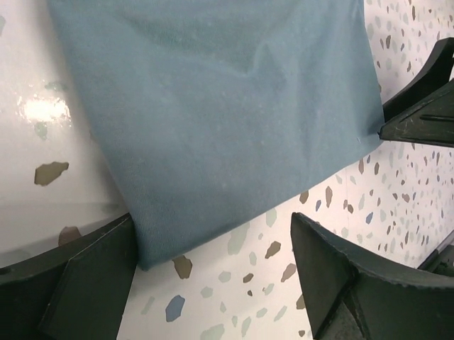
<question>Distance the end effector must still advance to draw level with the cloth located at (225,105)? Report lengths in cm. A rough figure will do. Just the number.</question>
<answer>7</answer>
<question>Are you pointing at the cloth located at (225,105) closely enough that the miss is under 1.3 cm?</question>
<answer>no</answer>
